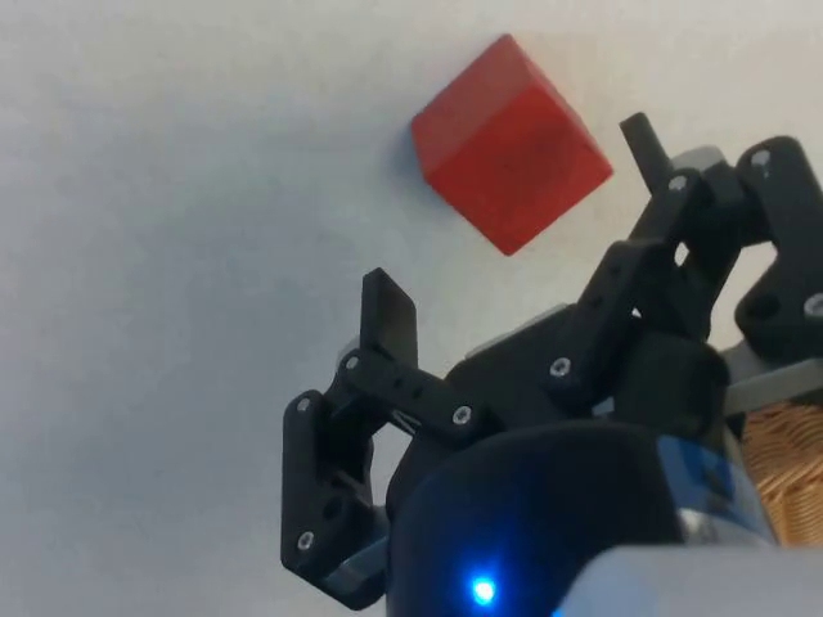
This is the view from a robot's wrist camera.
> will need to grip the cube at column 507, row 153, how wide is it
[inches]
2.0 inches
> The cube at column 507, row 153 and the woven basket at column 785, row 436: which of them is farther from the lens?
the woven basket
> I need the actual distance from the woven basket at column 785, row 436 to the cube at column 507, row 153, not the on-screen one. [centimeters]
23.3 centimeters
